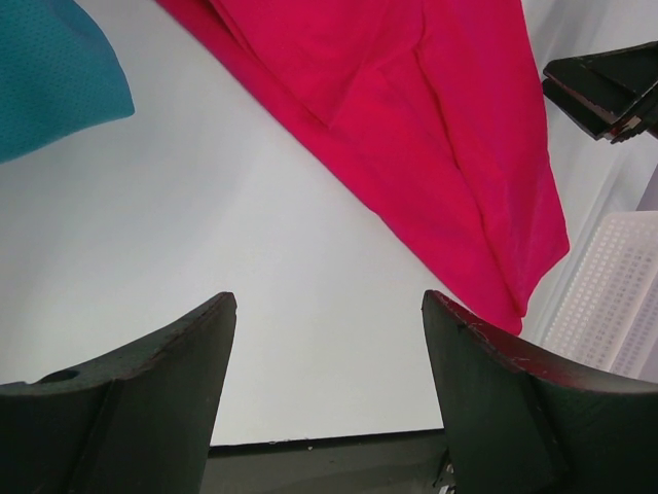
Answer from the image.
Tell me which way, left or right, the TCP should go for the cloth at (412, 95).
right
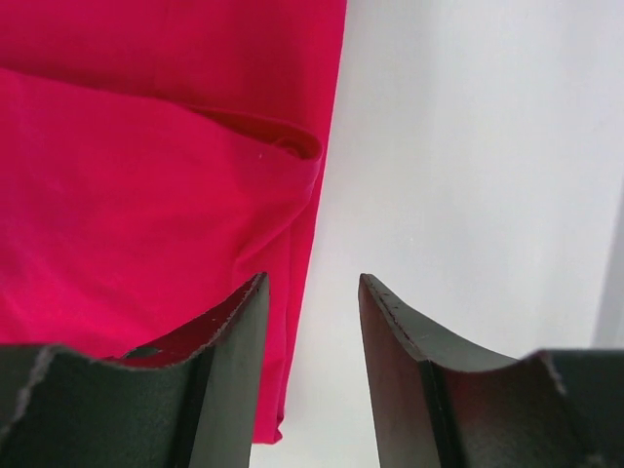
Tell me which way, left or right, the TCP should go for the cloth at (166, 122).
left
